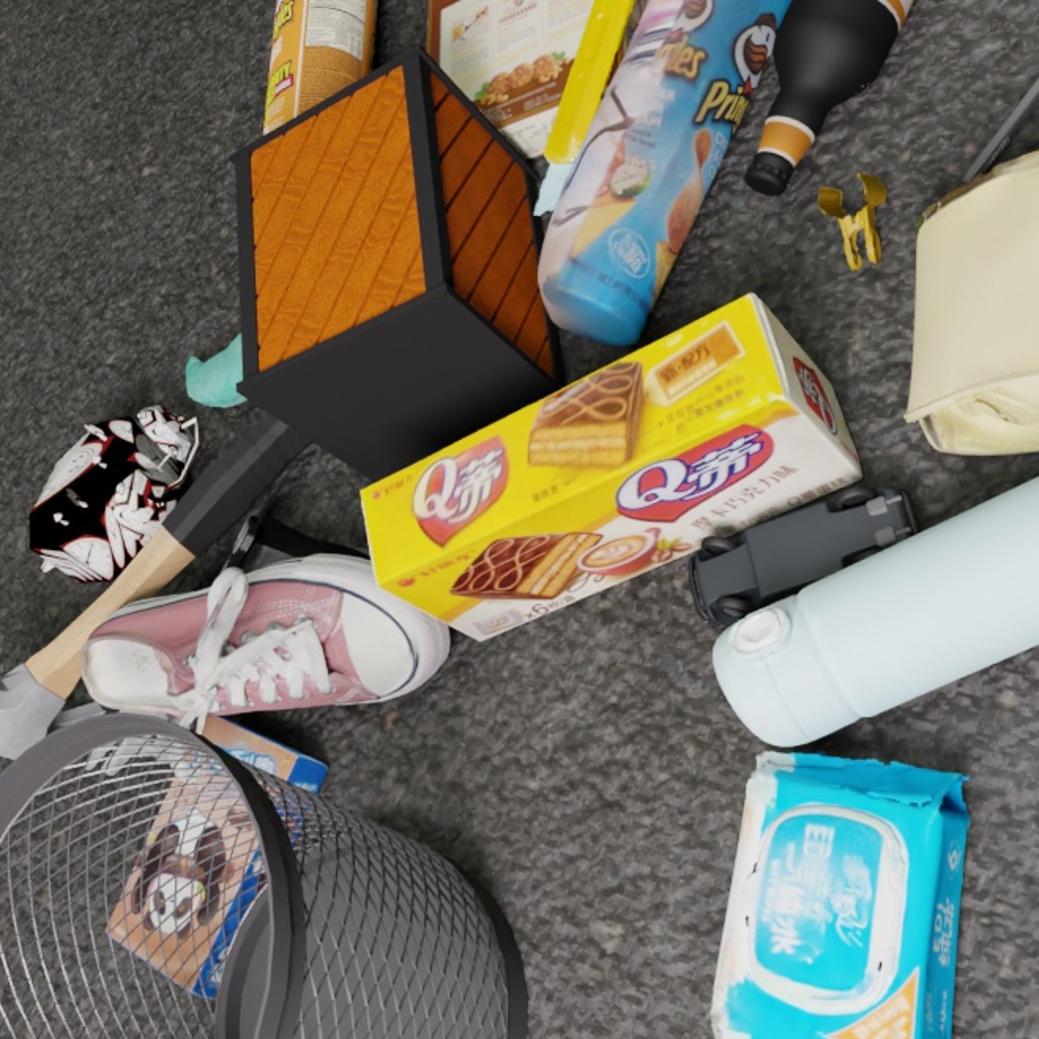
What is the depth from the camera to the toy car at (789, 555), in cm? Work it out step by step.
Edge pixels: (693, 597), (905, 494)
Actual size parallel to the image plane ≈ 11.5 cm
Apparent size = √((905 - 693)² + (597 - 494)²) = 236 px
Focal length ≈ 1450 px
Distance from the camera = focal length · actual size / apparent size = 1450 · 11.5 / 236 = 70.7 cm
